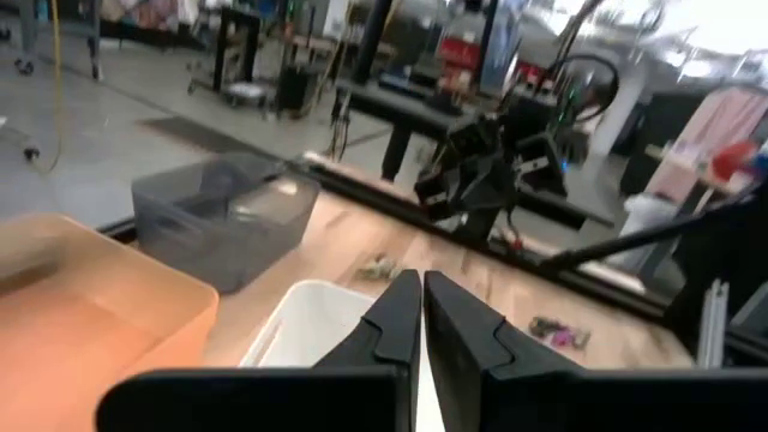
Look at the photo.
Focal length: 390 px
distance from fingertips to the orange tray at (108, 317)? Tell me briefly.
The orange tray at (108, 317) lies roughly 34.5 cm from the fingertips.
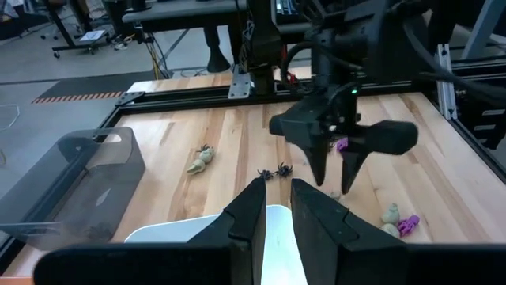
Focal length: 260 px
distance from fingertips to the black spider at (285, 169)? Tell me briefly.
The black spider at (285, 169) lies roughly 33.6 cm from the fingertips.
